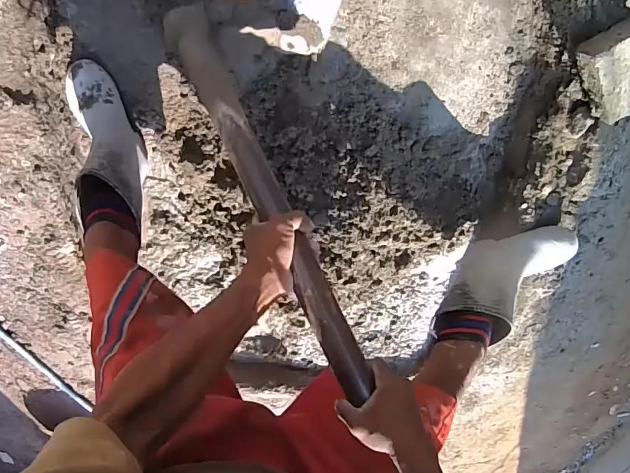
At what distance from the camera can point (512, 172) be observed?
91.8cm

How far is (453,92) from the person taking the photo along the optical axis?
0.880m

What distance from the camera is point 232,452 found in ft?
1.673

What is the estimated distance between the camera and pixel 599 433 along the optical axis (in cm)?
212.8

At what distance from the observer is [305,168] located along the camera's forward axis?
2.766 ft

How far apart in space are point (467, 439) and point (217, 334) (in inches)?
74.55

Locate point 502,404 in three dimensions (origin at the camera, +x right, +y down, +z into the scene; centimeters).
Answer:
(79.6, 70.7, 169.1)

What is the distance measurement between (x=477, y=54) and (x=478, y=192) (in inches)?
12.88

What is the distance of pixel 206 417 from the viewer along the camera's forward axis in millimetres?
508

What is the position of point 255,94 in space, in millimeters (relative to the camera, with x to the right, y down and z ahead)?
(-114, -274, 836)

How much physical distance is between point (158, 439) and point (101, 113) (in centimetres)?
61.5

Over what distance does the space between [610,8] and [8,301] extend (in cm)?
148.6

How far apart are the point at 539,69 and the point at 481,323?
20.61 inches

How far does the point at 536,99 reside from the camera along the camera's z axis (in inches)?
32.22

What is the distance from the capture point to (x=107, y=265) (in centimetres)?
59.5

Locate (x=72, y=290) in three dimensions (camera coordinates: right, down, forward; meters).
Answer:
(-0.525, 0.121, 0.872)

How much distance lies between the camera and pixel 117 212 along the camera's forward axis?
65.0cm
